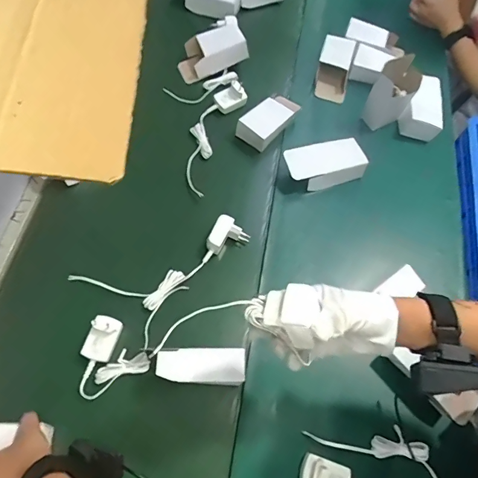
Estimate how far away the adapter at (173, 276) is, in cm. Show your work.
Opposite edges: (70, 281), (232, 217)
Actual size ≈ 27.4 cm
Size in pixels = √((232 - 70)² + (281 - 217)²) = 174 px
Focal length ≈ 400 px
Distance = focal length × actual size / size in pixels = 400 × 27.4 / 174 = 63.0 cm
